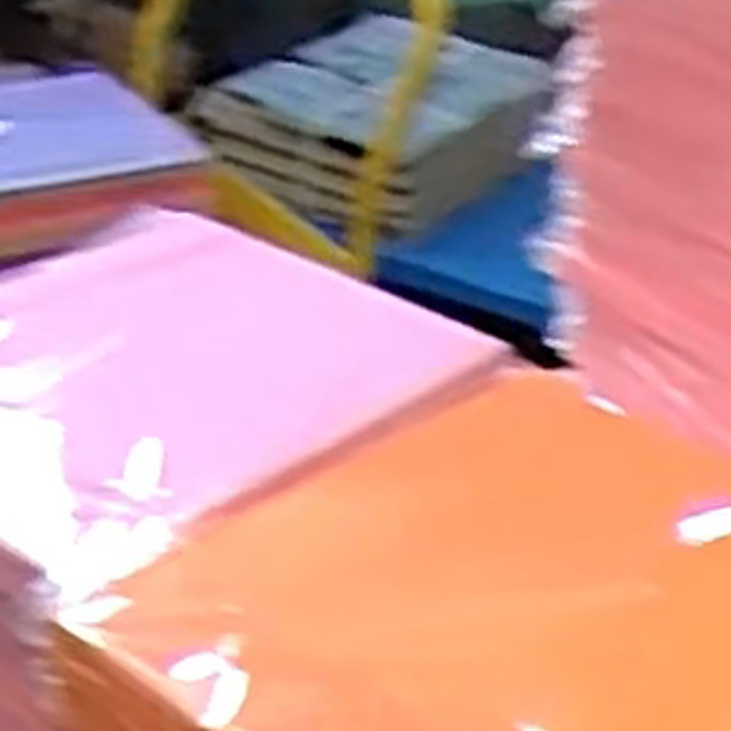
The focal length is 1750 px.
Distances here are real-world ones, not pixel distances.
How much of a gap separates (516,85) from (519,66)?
29 millimetres

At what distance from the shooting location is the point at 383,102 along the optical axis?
2598 millimetres

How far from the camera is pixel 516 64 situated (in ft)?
8.414

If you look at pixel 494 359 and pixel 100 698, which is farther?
pixel 494 359

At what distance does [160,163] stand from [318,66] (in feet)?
2.262

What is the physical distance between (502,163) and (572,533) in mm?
1949

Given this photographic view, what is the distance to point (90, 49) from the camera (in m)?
2.778

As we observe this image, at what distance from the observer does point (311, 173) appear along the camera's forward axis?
2553mm

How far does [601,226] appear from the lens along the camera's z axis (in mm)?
1105

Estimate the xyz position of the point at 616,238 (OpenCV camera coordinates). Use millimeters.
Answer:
(154, -77, 1097)

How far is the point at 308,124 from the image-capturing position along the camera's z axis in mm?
2548

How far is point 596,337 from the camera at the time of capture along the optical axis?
1143 millimetres

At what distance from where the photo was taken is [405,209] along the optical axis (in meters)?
2.578

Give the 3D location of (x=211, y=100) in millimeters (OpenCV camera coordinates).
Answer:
(-225, -385, 2583)

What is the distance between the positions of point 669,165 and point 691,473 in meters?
0.348

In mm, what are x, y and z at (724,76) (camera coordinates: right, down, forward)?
(190, -152, 956)

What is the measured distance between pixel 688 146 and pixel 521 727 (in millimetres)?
508

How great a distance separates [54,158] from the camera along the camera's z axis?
192.4cm

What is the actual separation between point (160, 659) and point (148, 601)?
0.023 metres

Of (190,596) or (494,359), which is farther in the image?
(494,359)
